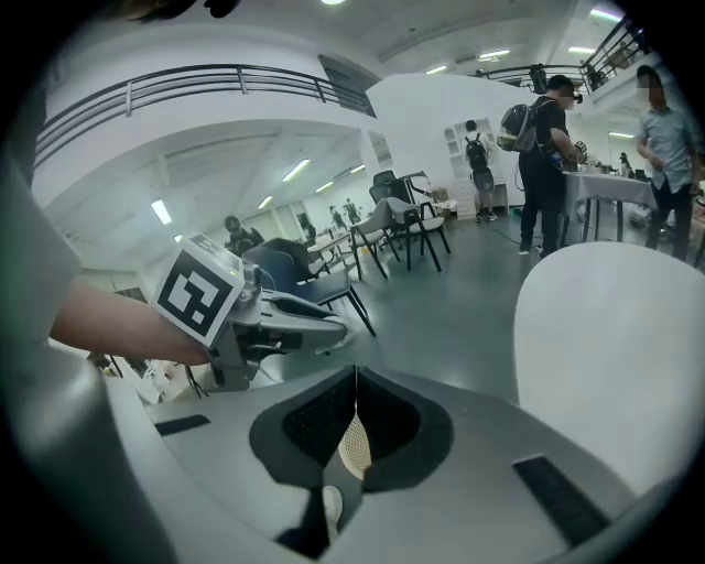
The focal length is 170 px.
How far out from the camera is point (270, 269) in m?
1.065

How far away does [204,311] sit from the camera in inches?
3.72

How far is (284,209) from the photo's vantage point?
479.1cm

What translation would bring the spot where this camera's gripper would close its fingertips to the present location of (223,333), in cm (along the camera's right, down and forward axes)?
(-9.9, -1.4, 0.3)

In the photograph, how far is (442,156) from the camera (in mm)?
2811

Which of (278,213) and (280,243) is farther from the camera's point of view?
(278,213)

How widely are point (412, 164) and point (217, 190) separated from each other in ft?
14.931

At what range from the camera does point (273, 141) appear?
2.394 meters

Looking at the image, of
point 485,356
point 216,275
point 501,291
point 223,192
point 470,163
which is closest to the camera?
point 216,275

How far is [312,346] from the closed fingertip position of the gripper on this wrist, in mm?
70

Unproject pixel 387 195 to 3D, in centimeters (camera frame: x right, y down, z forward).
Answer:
(44.2, -127.4, 220.8)

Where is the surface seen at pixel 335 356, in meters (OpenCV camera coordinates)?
(-0.146, 0.504, 1.111)

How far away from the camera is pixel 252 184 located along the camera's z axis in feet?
11.719

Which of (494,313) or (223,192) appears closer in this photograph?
(494,313)

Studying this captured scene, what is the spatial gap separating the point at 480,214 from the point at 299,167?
4.311 m

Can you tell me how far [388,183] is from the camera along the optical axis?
6.983 ft

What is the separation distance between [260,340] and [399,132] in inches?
185.95

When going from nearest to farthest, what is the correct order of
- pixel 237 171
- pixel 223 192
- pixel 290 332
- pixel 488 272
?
pixel 290 332, pixel 488 272, pixel 237 171, pixel 223 192

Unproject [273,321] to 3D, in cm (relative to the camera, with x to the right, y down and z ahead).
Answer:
(-7.6, 3.4, 14.3)

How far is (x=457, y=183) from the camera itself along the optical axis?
2801 millimetres

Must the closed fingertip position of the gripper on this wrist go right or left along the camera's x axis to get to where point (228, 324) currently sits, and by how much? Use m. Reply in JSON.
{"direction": "left", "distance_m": 0.093}

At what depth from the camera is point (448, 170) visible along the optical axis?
2882 mm

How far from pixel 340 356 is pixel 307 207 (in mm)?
5095

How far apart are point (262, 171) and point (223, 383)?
15.268 feet

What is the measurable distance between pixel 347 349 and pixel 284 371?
20.42 inches

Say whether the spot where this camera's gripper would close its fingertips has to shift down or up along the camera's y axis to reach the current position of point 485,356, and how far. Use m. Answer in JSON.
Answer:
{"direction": "down", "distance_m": 0.325}

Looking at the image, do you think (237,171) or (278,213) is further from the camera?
(278,213)
